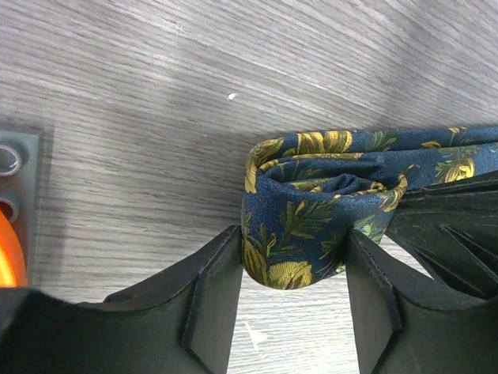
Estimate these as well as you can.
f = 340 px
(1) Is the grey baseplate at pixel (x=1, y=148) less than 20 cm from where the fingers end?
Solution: Yep.
